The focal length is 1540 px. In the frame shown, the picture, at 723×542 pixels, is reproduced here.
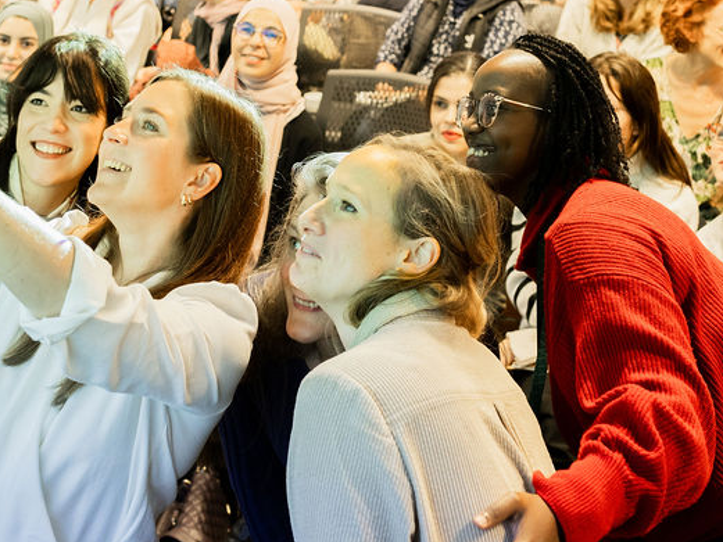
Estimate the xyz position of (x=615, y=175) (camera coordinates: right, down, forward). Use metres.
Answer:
(0.35, -0.13, 2.08)

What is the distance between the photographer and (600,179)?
2.02m

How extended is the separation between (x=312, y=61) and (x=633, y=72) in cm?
267

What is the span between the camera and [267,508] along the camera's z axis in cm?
208

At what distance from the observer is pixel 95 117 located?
249cm

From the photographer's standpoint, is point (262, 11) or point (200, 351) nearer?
point (200, 351)

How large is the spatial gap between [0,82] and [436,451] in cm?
290

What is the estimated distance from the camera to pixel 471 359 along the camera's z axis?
166 cm

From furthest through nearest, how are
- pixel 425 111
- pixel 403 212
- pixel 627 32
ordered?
pixel 627 32
pixel 425 111
pixel 403 212

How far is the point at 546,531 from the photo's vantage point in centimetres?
154

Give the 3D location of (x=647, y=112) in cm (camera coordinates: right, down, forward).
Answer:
(66, -37, 353)

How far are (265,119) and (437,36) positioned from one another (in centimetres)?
150

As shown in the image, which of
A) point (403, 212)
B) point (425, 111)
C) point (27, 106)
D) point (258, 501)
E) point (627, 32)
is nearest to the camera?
point (403, 212)

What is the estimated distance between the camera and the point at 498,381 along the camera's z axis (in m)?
1.65

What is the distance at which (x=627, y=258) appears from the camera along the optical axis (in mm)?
1790

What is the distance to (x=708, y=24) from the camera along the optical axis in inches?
178

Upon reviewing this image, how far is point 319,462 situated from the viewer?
154cm

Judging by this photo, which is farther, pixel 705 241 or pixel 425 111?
pixel 425 111

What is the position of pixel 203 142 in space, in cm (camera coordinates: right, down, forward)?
(-21, -17, 205)

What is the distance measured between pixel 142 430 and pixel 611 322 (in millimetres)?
617

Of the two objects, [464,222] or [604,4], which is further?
[604,4]

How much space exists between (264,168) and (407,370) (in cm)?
69

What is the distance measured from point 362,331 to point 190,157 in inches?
17.7
